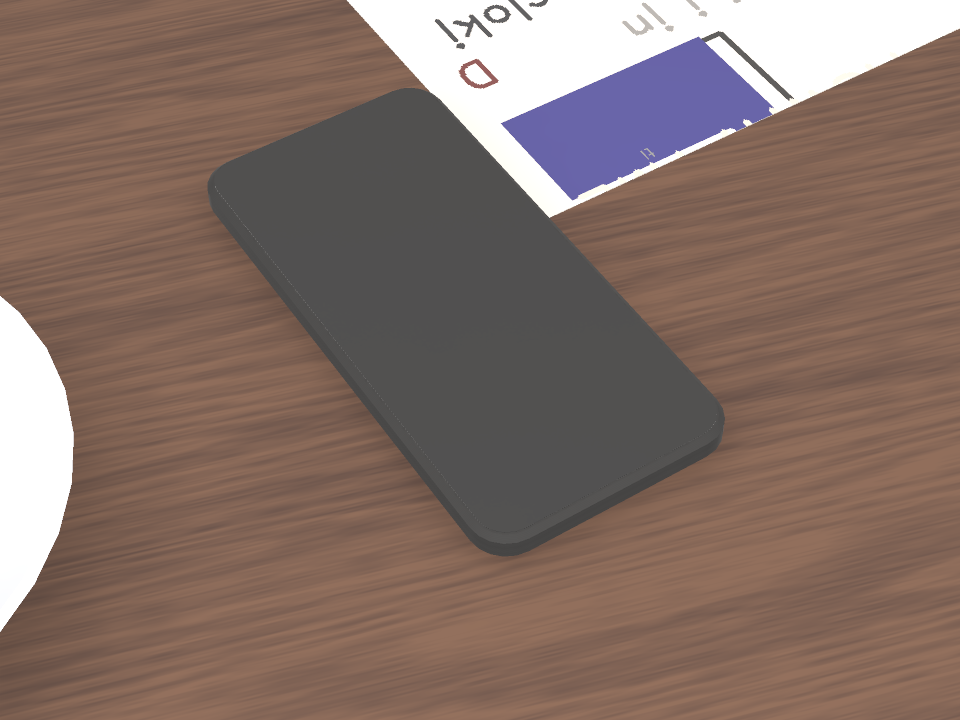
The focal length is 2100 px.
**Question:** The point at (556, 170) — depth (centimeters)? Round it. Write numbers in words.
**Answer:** Fifty-six centimetres

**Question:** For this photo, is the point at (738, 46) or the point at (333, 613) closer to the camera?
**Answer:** The point at (333, 613)

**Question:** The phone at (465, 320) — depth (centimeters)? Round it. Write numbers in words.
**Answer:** Fifty-two centimetres

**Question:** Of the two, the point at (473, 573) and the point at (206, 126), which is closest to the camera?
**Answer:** The point at (473, 573)

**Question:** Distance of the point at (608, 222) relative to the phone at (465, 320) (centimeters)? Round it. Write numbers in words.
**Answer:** Six centimetres

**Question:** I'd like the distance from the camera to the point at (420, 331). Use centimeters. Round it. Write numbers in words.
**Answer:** Fifty-two centimetres

